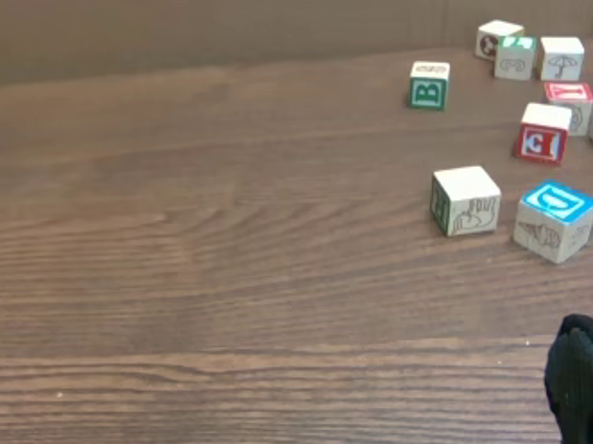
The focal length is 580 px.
The distance from the camera to the green-faced cube seen at (432,70) comes out to 0.489 m.
Along the gripper's pointing direction, the blue-faced cube seen at (554,208) lies ahead of the fingertips by 0.203 m.
Only counting the approach direction, the red-lettered cube seen at (543,138) is forward of the fingertip plane by 0.293 m.
The lateral offset of the blue-faced cube seen at (554,208) from the gripper fingertips is 0.177 m right.
